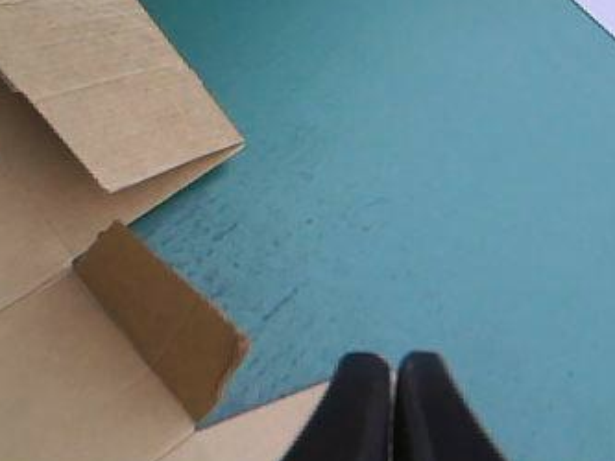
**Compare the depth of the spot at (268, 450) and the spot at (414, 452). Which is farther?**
The spot at (268, 450).

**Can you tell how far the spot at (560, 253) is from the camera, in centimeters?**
Approximately 52.9 centimeters.

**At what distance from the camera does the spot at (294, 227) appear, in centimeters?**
Approximately 48.8 centimeters.

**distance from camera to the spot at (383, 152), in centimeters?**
Approximately 51.6 centimeters.

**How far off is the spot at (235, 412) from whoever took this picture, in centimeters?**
Approximately 45.3 centimeters.

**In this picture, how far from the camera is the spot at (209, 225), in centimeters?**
Approximately 47.5 centimeters.

